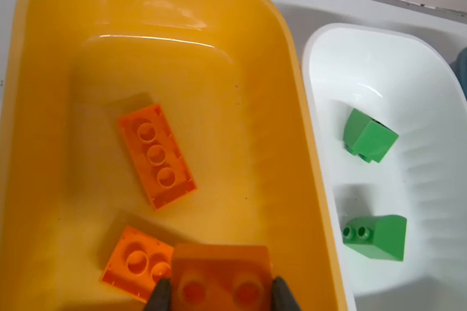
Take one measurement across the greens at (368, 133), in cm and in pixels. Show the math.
True span ≈ 3.3 cm
Opposite edges: (355, 155), (376, 121)
Span in the image = √((376 - 355)² + (155 - 121)²) = 40 px
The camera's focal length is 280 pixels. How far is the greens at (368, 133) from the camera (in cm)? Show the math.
Depth = focal length · true span / span in the image = 280 · 3.3 / 40 = 23.1 cm
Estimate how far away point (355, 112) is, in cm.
26.5
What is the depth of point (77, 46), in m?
0.202
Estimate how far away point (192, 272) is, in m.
0.084
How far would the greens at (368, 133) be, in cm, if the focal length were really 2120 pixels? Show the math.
Depth = focal length · true span / span in the image = 2120 · 3.3 / 40 = 174.9 cm
